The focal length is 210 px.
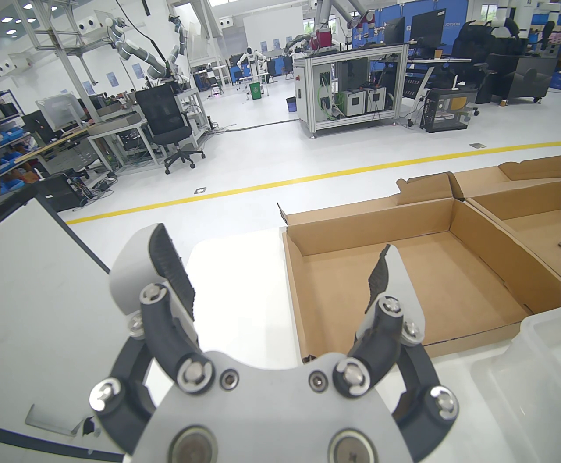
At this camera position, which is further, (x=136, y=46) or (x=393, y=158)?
(x=136, y=46)

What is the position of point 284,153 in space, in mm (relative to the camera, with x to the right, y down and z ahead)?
(140, -1030, 2650)

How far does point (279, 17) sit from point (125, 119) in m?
4.652

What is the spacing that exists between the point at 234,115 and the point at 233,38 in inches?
103.60

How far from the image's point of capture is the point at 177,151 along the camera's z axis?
9.561 ft

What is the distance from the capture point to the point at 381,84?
2.795m

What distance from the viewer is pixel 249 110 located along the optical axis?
4.560 m

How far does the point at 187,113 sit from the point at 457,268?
3.582 meters

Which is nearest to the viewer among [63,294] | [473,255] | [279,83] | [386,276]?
[386,276]

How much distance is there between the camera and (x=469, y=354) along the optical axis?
0.232 meters

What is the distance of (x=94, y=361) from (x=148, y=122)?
10.288 feet

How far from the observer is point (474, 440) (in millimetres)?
173

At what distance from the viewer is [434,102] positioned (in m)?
2.328

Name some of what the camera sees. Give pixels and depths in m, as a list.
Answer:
- cardboard boxes (439, 262): 0.339 m

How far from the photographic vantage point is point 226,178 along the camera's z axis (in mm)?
2395

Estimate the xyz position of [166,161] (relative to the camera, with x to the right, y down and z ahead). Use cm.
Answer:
(-154.1, -106.0, 298.2)

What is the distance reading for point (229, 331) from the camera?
12.64 inches

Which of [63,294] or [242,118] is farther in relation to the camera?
[242,118]
